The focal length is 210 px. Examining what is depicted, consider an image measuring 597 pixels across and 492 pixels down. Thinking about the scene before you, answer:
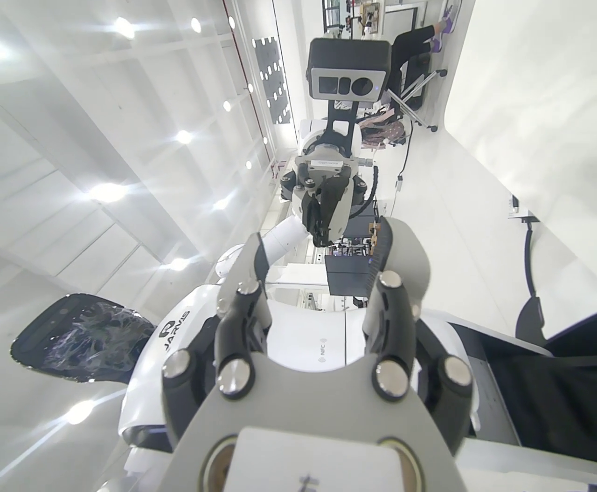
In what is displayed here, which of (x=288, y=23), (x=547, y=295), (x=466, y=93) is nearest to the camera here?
(x=466, y=93)

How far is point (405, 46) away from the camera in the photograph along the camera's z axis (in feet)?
6.398

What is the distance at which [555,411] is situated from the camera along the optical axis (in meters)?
0.436

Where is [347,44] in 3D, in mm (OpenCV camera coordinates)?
(25, -149, 166)

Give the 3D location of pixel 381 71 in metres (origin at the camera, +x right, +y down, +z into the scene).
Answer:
(0.052, -0.126, 0.165)

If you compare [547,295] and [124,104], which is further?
[124,104]

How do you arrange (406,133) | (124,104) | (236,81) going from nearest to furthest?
(406,133) < (124,104) < (236,81)

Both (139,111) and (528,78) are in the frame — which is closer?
(528,78)

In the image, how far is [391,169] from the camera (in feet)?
13.010

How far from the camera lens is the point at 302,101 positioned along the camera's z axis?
6.347 metres

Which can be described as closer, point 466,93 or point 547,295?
point 466,93

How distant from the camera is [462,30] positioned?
1.701 meters

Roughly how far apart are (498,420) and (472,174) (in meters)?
1.571

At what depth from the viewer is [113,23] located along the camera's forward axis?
349.2cm

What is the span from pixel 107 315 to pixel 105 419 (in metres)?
4.906

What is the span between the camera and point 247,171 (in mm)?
6566

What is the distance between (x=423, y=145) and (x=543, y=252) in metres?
1.930

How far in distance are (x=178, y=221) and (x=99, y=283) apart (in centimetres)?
167.1

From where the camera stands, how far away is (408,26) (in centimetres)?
269.1

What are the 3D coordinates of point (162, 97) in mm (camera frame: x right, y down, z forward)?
(-3158, -2731, 4266)

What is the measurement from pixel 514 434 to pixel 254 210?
22.694 ft

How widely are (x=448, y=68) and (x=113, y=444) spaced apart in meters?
6.916

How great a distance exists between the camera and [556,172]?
255 millimetres
